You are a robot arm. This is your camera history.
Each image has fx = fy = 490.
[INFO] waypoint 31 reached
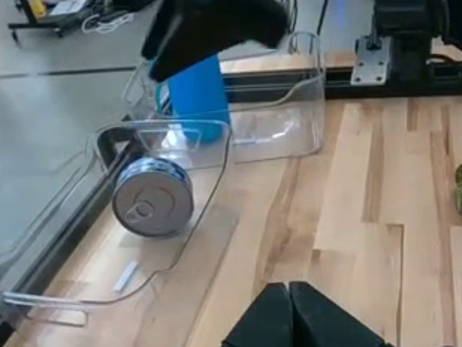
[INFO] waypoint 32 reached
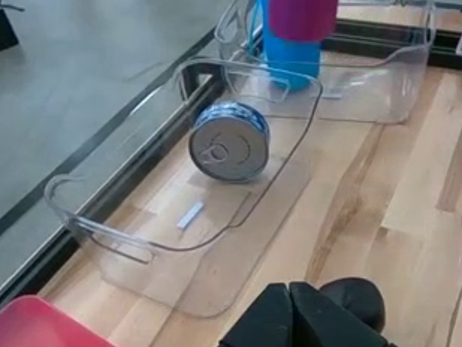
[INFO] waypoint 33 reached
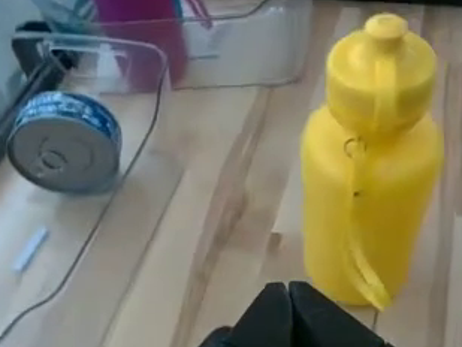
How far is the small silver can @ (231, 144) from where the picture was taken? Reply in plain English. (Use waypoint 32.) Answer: Estimated at 50.9 centimeters.
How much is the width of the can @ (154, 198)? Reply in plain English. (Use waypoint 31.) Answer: That'd be about 8.3 centimeters.
